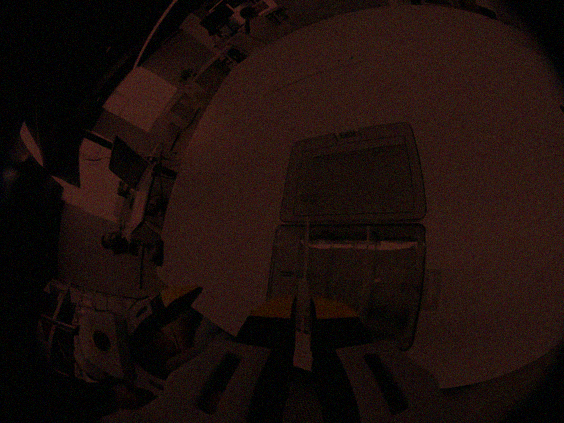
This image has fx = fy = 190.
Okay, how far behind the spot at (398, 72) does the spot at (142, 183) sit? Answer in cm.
~42.1cm
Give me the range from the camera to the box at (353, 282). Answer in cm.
~19.7cm
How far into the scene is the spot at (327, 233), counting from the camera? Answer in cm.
~21.8cm
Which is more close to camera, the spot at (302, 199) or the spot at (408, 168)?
the spot at (408, 168)
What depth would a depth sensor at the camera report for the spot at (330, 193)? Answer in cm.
~22.4cm
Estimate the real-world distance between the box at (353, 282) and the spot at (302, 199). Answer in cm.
~11.8cm
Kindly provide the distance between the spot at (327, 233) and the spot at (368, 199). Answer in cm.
~6.3cm
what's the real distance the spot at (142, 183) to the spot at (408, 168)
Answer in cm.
~98.9cm
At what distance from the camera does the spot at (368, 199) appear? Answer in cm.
~20.2cm
